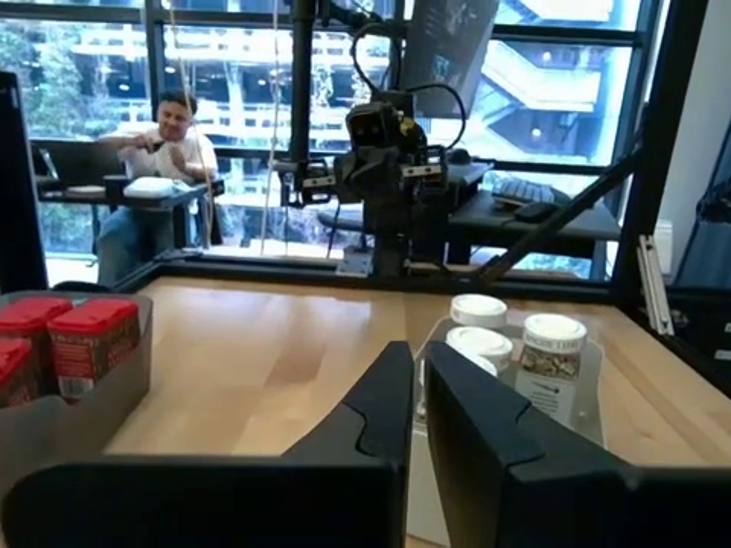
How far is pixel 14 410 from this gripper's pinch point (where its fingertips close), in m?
0.276

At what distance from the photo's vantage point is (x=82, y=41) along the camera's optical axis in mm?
3068

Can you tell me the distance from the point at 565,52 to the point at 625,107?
0.515 meters

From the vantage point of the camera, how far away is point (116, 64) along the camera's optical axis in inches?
122.19

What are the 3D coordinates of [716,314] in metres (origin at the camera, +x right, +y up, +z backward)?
(0.529, -0.061, -0.743)

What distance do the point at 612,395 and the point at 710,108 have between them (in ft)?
9.185

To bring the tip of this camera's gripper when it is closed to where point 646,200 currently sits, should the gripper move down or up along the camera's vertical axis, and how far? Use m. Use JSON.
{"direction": "up", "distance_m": 0.126}

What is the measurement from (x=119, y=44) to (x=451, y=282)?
3.212m

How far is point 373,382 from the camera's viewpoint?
0.082 metres

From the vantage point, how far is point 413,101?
63.9 cm

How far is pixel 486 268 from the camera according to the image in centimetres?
77.1

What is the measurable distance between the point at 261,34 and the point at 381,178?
9.535 feet

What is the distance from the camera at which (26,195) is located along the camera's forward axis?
1.234 meters

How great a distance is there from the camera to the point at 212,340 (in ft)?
1.854

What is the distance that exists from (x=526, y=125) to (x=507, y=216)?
231.2 cm

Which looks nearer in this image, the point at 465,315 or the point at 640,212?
the point at 465,315

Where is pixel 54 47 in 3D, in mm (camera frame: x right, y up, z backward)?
(-1970, 1429, -3074)

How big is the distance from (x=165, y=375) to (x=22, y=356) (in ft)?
0.519

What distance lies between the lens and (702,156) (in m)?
2.671

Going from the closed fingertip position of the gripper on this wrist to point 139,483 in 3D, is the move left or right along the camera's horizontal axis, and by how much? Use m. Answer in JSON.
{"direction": "left", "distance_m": 0.025}

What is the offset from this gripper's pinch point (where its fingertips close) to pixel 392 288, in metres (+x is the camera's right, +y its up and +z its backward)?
(0.032, -0.002, -0.657)

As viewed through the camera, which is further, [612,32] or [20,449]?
[612,32]

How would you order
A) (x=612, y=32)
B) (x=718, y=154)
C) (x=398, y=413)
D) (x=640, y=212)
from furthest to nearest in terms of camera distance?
(x=612, y=32), (x=718, y=154), (x=640, y=212), (x=398, y=413)

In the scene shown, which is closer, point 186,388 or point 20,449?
point 20,449

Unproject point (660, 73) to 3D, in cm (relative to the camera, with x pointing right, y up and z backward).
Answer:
(39.5, 26.8, -66.3)

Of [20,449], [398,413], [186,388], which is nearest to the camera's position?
[398,413]

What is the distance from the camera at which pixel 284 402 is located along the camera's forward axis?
1.477 feet
